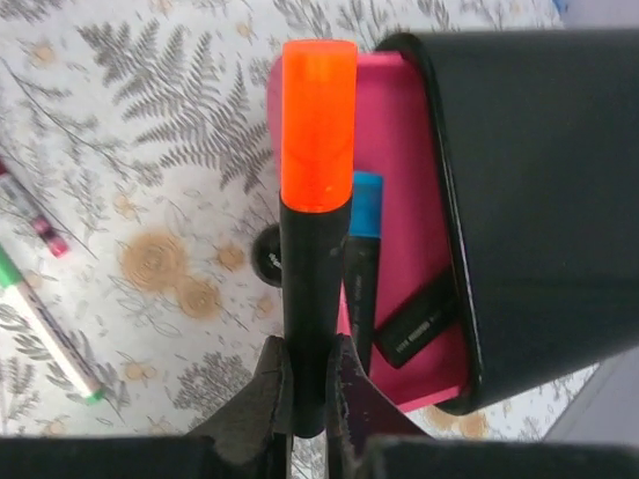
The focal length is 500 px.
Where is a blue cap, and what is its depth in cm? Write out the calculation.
Location: (367, 182)
Edge pixels: (364, 236), (369, 172)
Size in the image = sqrt((369 - 364)^2 + (236 - 172)^2) = 64 px
Physical size ≈ 3.2 cm
Depth = focal length * physical size / size in the image = 500 * 3.2 / 64 = 25.0 cm
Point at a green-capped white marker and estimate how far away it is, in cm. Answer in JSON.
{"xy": [20, 294], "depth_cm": 31.4}
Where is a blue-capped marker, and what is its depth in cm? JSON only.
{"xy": [360, 278], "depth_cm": 25.2}
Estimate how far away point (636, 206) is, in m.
0.274
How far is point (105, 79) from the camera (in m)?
0.341
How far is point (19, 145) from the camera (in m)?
0.321
